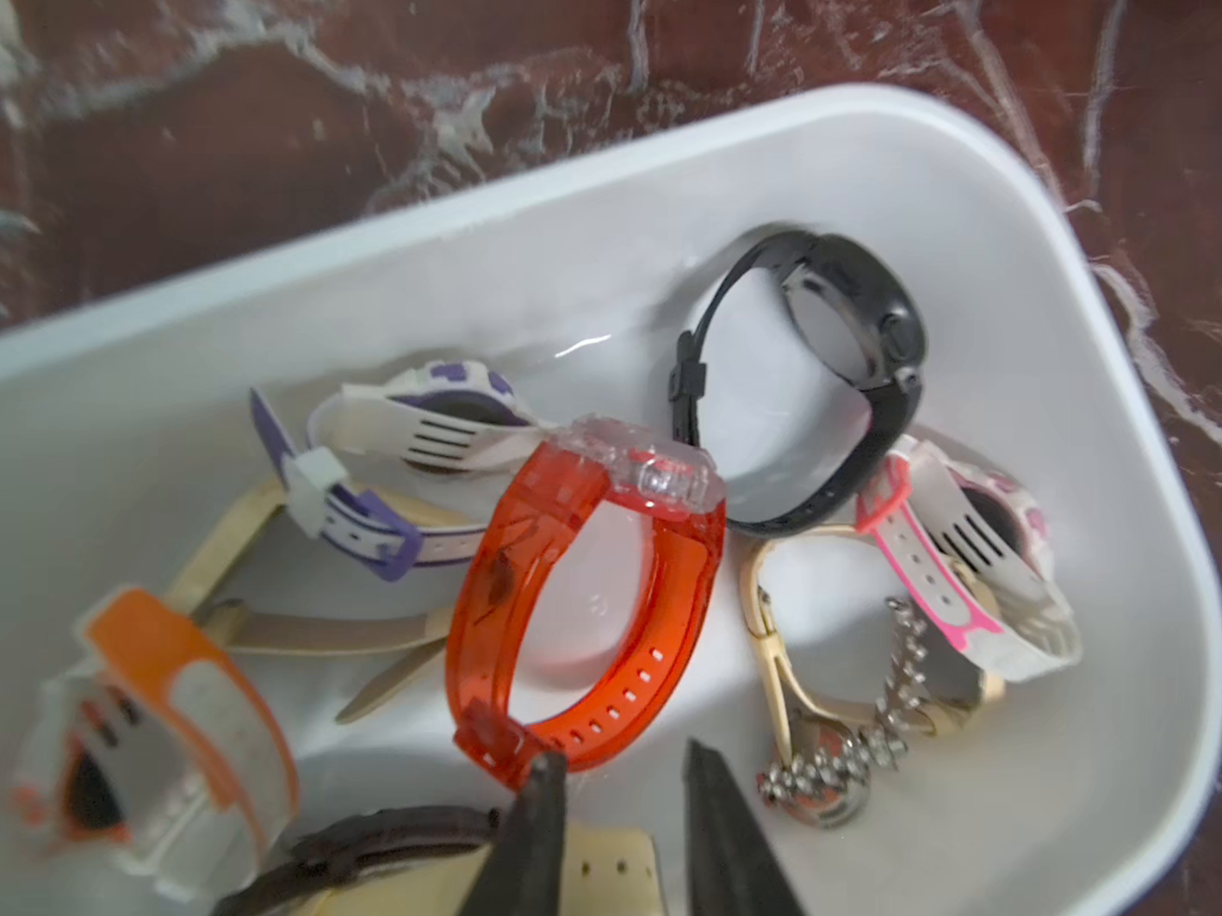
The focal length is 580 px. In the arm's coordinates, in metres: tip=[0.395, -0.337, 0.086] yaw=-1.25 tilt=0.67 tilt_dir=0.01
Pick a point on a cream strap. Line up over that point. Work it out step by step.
Cream strap: at (605, 882)
Going straight down, the gripper lands at: (575, 695)
Offset right in the image ≈ 0.000 m
Offset up in the image ≈ -0.024 m
Image right, in the arm's axes = (cos(yaw), sin(yaw)) = (cos(-1.25), sin(-1.25)) = (0.315, -0.949)
Image up, in the arm's axes = (-sin(yaw), cos(yaw)) = (0.949, 0.315)
Move = offset right * image right + offset up * image up = 0.000 * (0.315, -0.949) + (-0.024) * (0.949, 0.315) = (-0.023, -0.008) m
Goal = tip + move = (0.395, -0.337) + (-0.023, -0.008) = (0.372, -0.345) m
Length of the move = sqrt((-0.023)^2 + (-0.008)^2) = 0.024 m
Lined up to begin with (within 0.02 m)? 0.024 >= 0.02, so no
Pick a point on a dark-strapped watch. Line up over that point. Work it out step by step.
Dark-strapped watch: at (371, 836)
Going straight down, the gripper lands at: (575, 695)
Offset right in the image ≈ -0.046 m
Offset up in the image ≈ -0.025 m
Image right, in the arm's axes = (cos(yaw), sin(yaw)) = (cos(-1.25), sin(-1.25)) = (0.315, -0.949)
Image up, in the arm's axes = (-sin(yaw), cos(yaw)) = (0.949, 0.315)
Move = offset right * image right + offset up * image up = -0.046 * (0.315, -0.949) + (-0.025) * (0.949, 0.315) = (-0.038, 0.036) m
Goal = tip + move = (0.395, -0.337) + (-0.038, 0.036) = (0.357, -0.301) m
Length of the move = sqrt((-0.038)^2 + 0.036^2) = 0.052 m
Lined up to begin with (within 0.02 m)? 0.052 >= 0.02, so no
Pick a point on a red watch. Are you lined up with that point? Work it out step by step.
Red watch: at (491, 593)
Going straight down, the gripper lands at: (575, 695)
Offset right in the image ≈ -0.022 m
Offset up in the image ≈ 0.026 m
Image right, in the arm's axes = (cos(yaw), sin(yaw)) = (cos(-1.25), sin(-1.25)) = (0.315, -0.949)
Image up, in the arm's axes = (-sin(yaw), cos(yaw)) = (0.949, 0.315)
Move = offset right * image right + offset up * image up = -0.022 * (0.315, -0.949) + 0.026 * (0.949, 0.315) = (0.018, 0.029) m
Goal = tip + move = (0.395, -0.337) + (0.018, 0.029) = (0.413, -0.308) m
Length of the move = sqrt(0.018^2 + 0.029^2) = 0.034 m
Lined up (within 0.02 m)? 0.034 >= 0.02, so no
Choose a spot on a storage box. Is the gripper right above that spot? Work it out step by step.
Storage box: at (1034, 228)
Going straight down, the gripper lands at: (575, 695)
Offset right in the image ≈ 0.097 m
Offset up in the image ≈ 0.102 m
Image right, in the arm's axes = (cos(yaw), sin(yaw)) = (cos(-1.25), sin(-1.25)) = (0.315, -0.949)
Image up, in the arm's axes = (-sin(yaw), cos(yaw)) = (0.949, 0.315)
Move = offset right * image right + offset up * image up = 0.097 * (0.315, -0.949) + 0.102 * (0.949, 0.315) = (0.127, -0.060) m
Goal = tip + move = (0.395, -0.337) + (0.127, -0.060) = (0.522, -0.397) m
Length of the move = sqrt(0.127^2 + (-0.060)^2) = 0.140 m
Lined up (within 0.02 m)? 0.140 >= 0.02, so no
